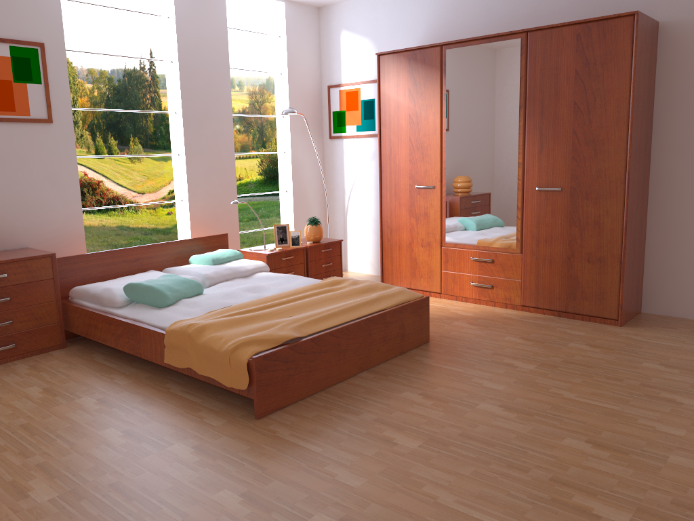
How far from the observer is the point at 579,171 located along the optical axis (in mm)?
4026

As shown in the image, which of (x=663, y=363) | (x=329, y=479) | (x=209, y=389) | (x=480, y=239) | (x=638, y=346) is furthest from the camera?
(x=480, y=239)

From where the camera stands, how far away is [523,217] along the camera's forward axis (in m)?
4.34

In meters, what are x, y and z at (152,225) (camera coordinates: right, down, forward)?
(-2.24, -0.40, 6.94)

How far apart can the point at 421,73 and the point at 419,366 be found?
246 centimetres

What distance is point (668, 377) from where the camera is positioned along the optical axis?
10.2ft

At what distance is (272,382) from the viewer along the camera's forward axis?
278 cm

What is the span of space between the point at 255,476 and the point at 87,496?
1.96 ft

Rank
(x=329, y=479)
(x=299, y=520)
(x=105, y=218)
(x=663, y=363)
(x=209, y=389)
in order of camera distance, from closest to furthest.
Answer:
(x=299, y=520)
(x=329, y=479)
(x=209, y=389)
(x=663, y=363)
(x=105, y=218)

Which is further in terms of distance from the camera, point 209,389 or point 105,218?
point 105,218

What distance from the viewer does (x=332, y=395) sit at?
2.99 metres

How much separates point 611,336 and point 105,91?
18.1 feet

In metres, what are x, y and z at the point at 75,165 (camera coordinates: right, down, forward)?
(-1.91, -0.66, 4.22)

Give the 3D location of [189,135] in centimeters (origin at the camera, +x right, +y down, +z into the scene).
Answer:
(-128, -102, 490)

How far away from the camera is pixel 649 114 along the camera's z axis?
4.03m

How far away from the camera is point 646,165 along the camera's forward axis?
408 cm

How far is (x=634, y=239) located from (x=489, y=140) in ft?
3.96

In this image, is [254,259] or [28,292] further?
[254,259]

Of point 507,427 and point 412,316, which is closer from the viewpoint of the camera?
point 507,427

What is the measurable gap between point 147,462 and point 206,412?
0.48 metres

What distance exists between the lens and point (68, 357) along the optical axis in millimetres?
3686

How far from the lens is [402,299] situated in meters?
3.62

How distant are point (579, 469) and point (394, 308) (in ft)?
4.78
